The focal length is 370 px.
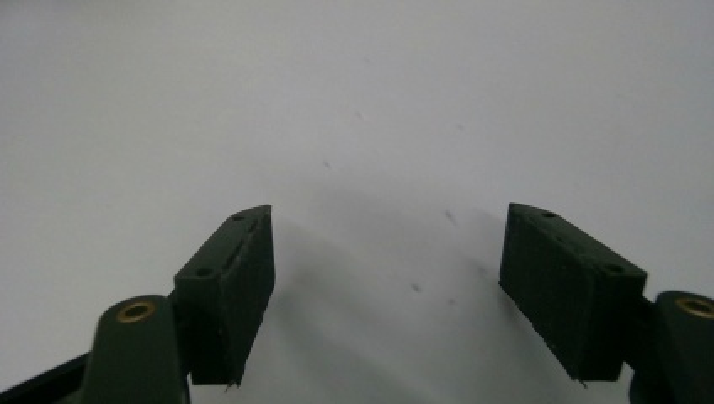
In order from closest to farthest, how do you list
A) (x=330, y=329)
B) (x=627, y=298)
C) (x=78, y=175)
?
(x=627, y=298) < (x=330, y=329) < (x=78, y=175)

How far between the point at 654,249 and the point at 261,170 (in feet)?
0.53

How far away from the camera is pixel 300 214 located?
0.15 m

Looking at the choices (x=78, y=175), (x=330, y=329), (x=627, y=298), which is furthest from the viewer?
(x=78, y=175)

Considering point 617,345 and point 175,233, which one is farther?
point 175,233

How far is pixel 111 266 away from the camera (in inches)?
5.64

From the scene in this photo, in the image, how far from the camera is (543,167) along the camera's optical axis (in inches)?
6.29

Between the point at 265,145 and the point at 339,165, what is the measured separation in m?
0.04

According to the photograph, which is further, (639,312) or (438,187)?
(438,187)

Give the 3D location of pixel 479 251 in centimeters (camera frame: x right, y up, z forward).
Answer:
(4.8, -2.0, 14.3)

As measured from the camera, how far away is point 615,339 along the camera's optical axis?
7.2cm

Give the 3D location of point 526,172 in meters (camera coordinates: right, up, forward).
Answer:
(0.074, 0.013, 0.159)

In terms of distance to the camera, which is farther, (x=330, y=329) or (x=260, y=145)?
(x=260, y=145)

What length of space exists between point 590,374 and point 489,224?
0.256 ft

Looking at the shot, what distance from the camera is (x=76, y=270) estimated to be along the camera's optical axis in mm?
143

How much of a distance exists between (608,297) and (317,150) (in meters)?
0.12

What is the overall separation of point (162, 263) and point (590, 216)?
0.569ft

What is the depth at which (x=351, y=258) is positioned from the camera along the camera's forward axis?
0.14 metres

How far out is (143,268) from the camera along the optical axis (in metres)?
0.14

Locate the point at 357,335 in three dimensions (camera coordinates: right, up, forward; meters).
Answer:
(0.001, -0.048, 0.129)

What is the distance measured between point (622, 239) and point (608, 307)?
9.3cm

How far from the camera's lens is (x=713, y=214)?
0.15 metres

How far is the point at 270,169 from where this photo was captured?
0.16m
